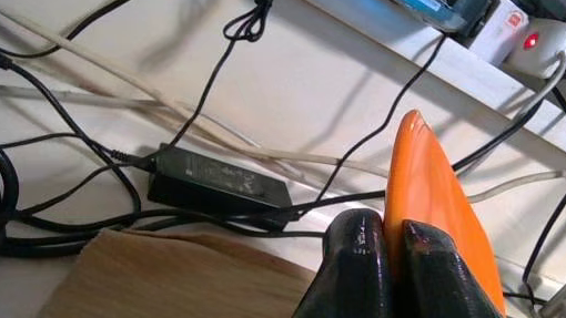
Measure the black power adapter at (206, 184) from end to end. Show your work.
Physical span ≈ 13.1 cm
Edge pixels: (151, 171), (289, 205)
Apparent span = √((289 - 151)² + (205 - 171)²) = 142 px
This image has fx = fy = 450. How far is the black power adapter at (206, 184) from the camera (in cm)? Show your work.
Distance = focal length × physical span / apparent span = 450 × 13.1 / 142 = 41.5 cm
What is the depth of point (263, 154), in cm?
45.5
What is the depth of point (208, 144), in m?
0.442
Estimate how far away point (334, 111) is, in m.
0.466
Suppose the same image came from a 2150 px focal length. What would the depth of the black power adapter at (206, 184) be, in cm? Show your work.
Distance = focal length × physical span / apparent span = 2150 × 13.1 / 142 = 198.3 cm
